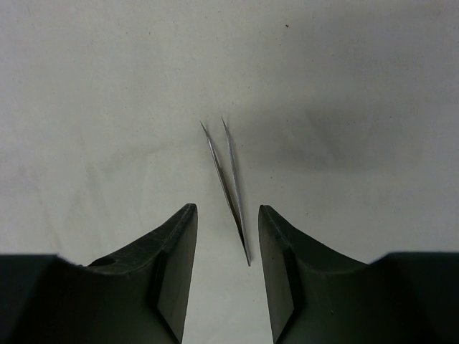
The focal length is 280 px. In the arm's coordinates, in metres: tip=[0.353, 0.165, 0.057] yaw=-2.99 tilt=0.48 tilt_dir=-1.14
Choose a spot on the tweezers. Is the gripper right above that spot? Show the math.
Tweezers: at (234, 207)
Where the gripper would land: (233, 171)
Offset right in the picture ≈ 0.002 m
Offset up in the picture ≈ -0.028 m
Picture right, in the arm's axes = (cos(yaw), sin(yaw)) = (cos(-2.99), sin(-2.99)) = (-0.989, -0.151)
Picture up, in the arm's axes = (-sin(yaw), cos(yaw)) = (0.151, -0.989)
Move = offset right × picture right + offset up × picture up = 0.002 × (-0.989, -0.151) + (-0.028) × (0.151, -0.989) = (-0.006, 0.027) m
Target = tip + move = (0.353, 0.165) + (-0.006, 0.027) = (0.347, 0.192) m
Distance to move = √((-0.006)² + 0.027²) = 0.028 m
Lined up (within 0.02 m)? 0.028 ≥ 0.02, so no
